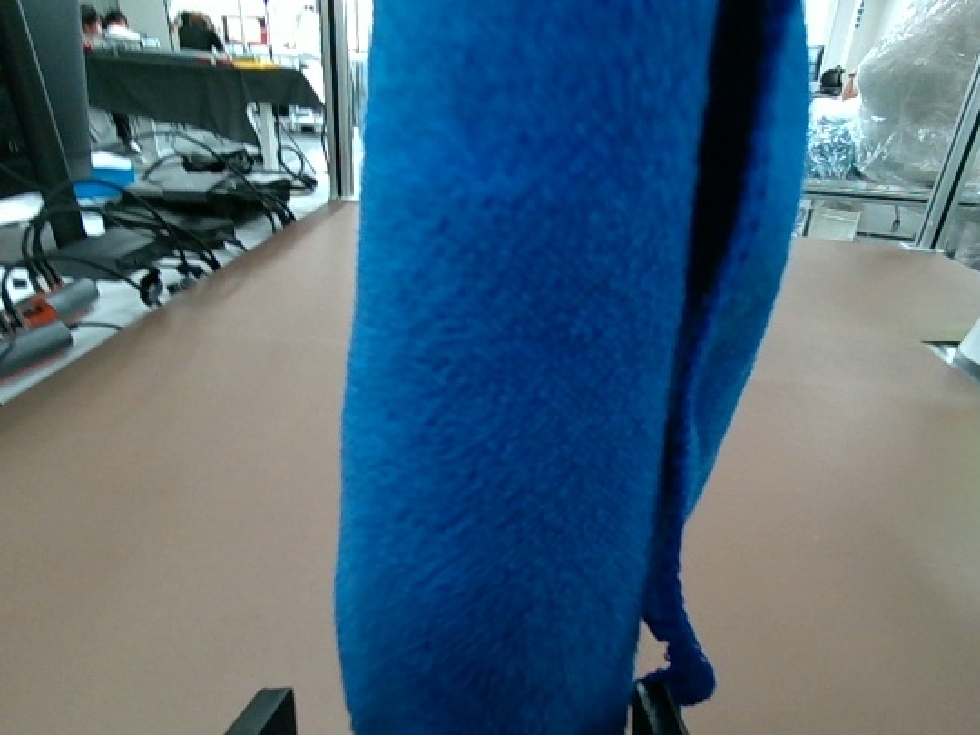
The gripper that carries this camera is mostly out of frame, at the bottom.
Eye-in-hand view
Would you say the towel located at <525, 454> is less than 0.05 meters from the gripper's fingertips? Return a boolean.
False

